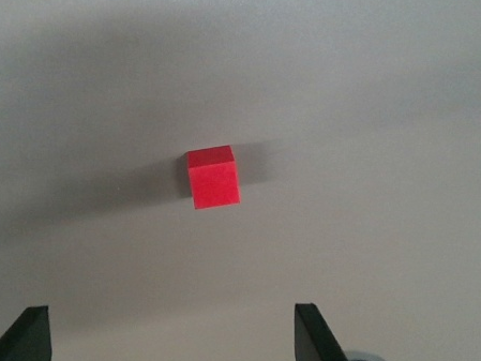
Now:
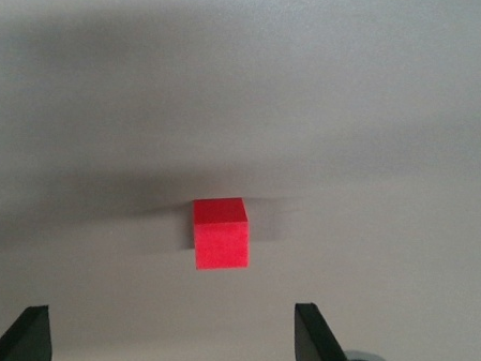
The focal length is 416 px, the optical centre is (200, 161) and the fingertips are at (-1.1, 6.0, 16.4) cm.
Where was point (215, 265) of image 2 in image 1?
[211, 203]
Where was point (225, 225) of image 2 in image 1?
[215, 166]
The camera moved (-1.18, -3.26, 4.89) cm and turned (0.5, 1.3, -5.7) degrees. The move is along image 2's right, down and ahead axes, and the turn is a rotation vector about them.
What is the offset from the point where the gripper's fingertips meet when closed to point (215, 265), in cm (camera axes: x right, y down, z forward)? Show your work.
In image 1: (211, 203)
Lens distortion: small
Corrected for the turn = (211, 203) rotated by (-0.5, -1.3, 5.7) degrees = (197, 207)
Parallax in y = 207 - 265 = -58 px
Pixels from centre = 207 - 161 = 46 px
Depth = (focal length * move down - pixels from centre * move ahead) / parallax = (416 * (-3.26) - 46 * 4.89) / (-58) = (-1356.16 - 224.94) / (-58) = -1581.1 / (-58) = 27.3 cm
Right of the camera = (x - centre x) * depth / focal length = (215 - 200) * 27.3 / 416 = 1.0 cm
Down from the camera = (y - centre y) * depth / focal length = (265 - 161) * 27.3 / 416 = 6.8 cm
From the fingertips = (right, down, depth) - fingertips = (1.0, 6.8, 27.3) - (-1.1, 6.0, 16.4) = (2.1, 0.8, 10.9) cm
Between the fingers? no
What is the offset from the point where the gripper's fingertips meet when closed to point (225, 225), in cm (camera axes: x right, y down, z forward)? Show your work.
In image 1: (215, 166)
Lens distortion: small
Corrected for the turn = (215, 166) rotated by (-0.5, -1.3, 5.7) degrees = (205, 171)
Parallax in y = 171 - 225 = -54 px
Pixels from centre = 171 - 161 = 10 px
Depth = (focal length * move down - pixels from centre * move ahead) / parallax = (416 * (-3.26) - 10 * 4.89) / (-54) = (-1356.16 - 48.9) / (-54) = -1405.06 / (-54) = 26.0 cm
Right of the camera = (x - centre x) * depth / focal length = (225 - 200) * 26.0 / 416 = 1.6 cm
Down from the camera = (y - centre y) * depth / focal length = (225 - 161) * 26.0 / 416 = 4.0 cm
From the fingertips = (right, down, depth) - fingertips = (1.6, 4.0, 26.0) - (-1.1, 6.0, 16.4) = (2.7, -2.0, 9.6) cm
Between the fingers? no
